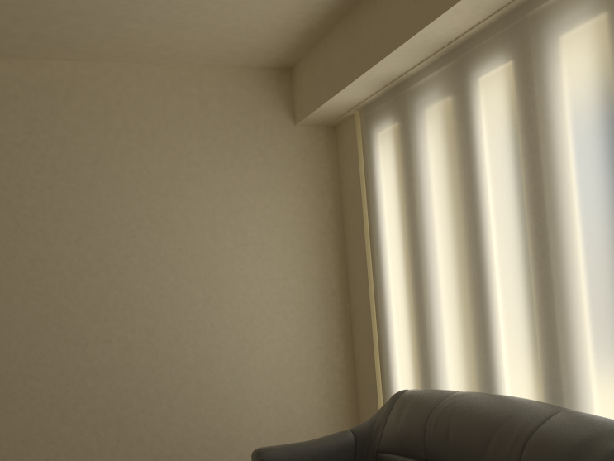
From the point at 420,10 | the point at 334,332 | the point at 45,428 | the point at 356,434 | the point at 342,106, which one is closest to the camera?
the point at 420,10

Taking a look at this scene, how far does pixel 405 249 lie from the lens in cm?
428

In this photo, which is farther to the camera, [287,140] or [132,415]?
[287,140]

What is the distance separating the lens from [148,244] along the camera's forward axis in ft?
15.4

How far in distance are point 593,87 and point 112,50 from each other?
2901 mm

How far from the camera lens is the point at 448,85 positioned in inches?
149

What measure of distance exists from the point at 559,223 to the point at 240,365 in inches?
97.8

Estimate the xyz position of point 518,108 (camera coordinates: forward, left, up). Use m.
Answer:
(3.26, -0.93, 0.53)

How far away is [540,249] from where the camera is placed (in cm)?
315

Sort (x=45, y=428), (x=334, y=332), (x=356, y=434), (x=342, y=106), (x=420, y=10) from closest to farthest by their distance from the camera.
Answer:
(x=420, y=10)
(x=356, y=434)
(x=45, y=428)
(x=342, y=106)
(x=334, y=332)

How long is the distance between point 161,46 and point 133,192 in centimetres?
92

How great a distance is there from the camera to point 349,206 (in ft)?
16.5

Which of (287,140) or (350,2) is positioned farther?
(287,140)

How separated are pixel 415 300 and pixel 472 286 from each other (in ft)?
1.96

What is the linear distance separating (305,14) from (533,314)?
2.13 meters

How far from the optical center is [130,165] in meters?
4.71

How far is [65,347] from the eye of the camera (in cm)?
444

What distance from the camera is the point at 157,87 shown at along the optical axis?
4826 mm

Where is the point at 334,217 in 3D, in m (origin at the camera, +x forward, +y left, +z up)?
(5.16, -0.19, 0.09)

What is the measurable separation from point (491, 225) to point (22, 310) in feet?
9.14

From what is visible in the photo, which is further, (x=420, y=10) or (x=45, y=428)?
(x=45, y=428)

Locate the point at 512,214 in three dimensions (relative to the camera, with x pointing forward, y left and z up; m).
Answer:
(3.32, -0.92, 0.07)

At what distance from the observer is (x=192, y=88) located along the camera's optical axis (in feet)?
16.1
